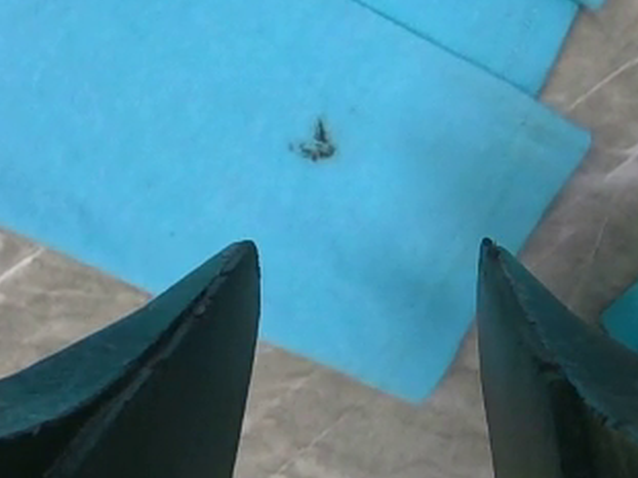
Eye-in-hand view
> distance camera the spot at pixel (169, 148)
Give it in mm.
231 mm
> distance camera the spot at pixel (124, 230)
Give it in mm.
237 mm
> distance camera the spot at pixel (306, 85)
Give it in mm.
227 mm
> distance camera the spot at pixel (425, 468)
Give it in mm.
261 mm
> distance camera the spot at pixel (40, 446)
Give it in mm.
65 mm
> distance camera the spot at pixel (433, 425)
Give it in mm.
257 mm
